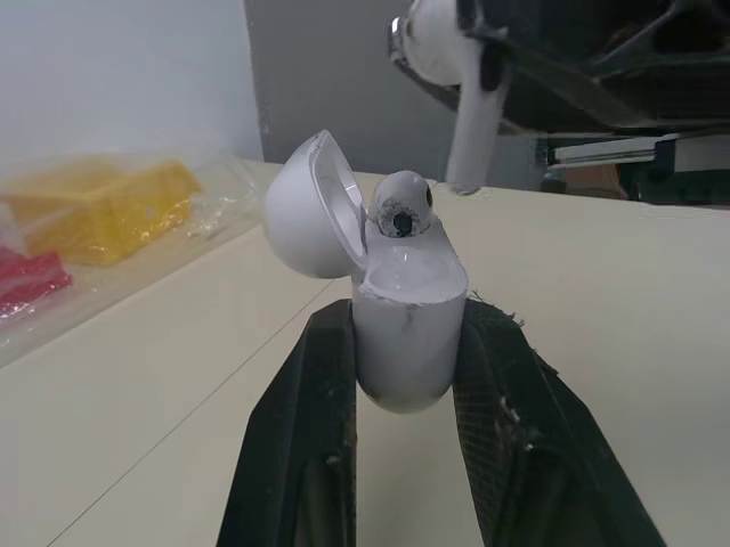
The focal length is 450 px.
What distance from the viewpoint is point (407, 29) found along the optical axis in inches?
2.64

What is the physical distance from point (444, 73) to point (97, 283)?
44.5 centimetres

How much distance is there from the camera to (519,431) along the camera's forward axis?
0.060 m

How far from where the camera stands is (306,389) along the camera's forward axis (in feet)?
0.214

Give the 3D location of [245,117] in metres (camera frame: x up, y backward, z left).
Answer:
(0.293, -0.829, 0.225)

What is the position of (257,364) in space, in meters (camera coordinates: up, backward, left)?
(-0.061, -0.309, 0.075)

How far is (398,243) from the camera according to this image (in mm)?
81

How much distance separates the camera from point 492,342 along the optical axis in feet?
0.234

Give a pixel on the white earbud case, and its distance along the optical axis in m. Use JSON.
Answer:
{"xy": [405, 326], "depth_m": 0.073}

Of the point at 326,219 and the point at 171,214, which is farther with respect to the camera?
the point at 171,214

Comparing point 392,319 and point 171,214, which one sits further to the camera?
point 171,214

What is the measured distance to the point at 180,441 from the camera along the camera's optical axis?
9.91 inches

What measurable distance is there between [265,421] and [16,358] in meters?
0.368

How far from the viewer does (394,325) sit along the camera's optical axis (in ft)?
0.239

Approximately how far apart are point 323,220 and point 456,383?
1.55 inches

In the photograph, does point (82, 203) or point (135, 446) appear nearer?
point (135, 446)

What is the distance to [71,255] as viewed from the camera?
1.351 feet

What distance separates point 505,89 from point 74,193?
0.475 metres
